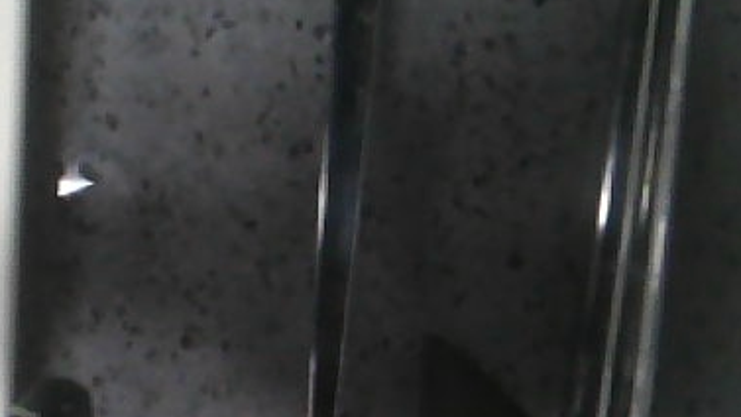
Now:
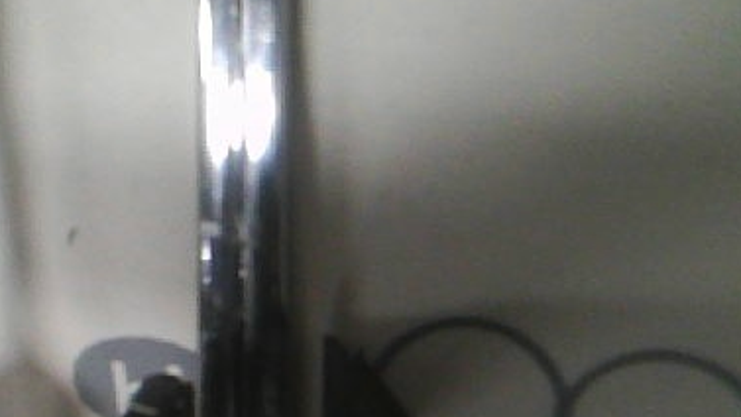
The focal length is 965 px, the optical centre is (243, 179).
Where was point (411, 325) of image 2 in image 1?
out of view
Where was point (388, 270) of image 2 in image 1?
out of view
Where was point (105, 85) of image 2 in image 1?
out of view
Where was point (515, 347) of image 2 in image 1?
out of view
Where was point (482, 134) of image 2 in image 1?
out of view
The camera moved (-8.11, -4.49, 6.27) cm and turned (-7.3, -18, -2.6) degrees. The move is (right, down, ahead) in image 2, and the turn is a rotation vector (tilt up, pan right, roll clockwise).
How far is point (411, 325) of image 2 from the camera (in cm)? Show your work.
In image 1: out of view, so can't triangulate
Depth ≈ 12.1 cm
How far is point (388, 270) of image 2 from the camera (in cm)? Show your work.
In image 1: out of view, so can't triangulate
Depth ≈ 12.0 cm
